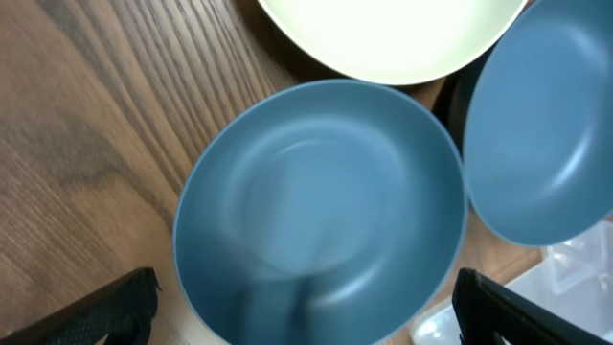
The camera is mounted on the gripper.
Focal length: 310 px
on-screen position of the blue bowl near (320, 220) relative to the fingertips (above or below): above
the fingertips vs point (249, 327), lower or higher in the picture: higher
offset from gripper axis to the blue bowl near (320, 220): 0.4 inches right; 2.8 inches down
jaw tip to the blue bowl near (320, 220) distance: 6.1 inches
